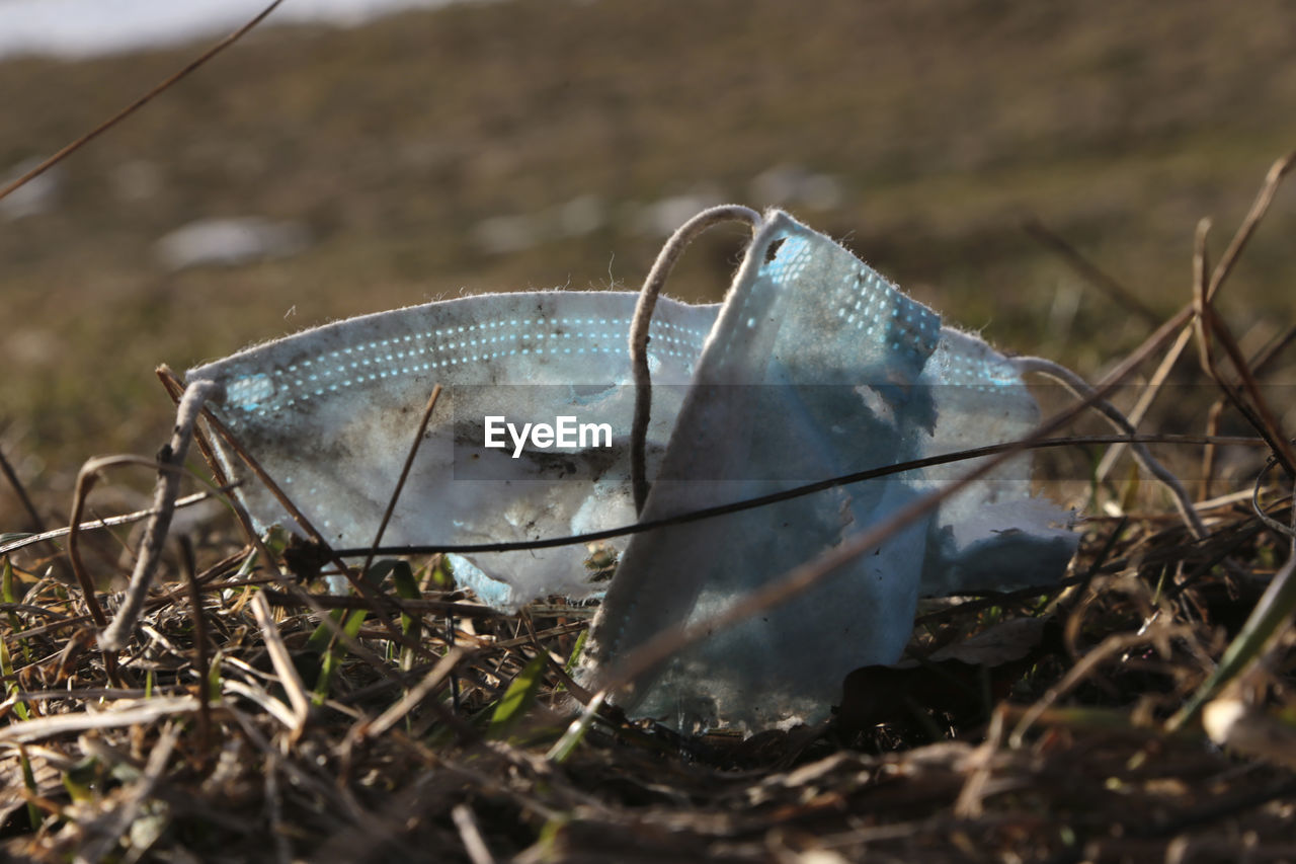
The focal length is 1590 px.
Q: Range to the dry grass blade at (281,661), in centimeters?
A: 23.5
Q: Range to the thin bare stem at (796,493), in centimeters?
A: 24.1
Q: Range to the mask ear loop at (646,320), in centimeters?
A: 24.4
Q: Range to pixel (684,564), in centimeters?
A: 24.0
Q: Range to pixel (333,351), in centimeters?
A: 25.8
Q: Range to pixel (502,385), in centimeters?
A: 26.6
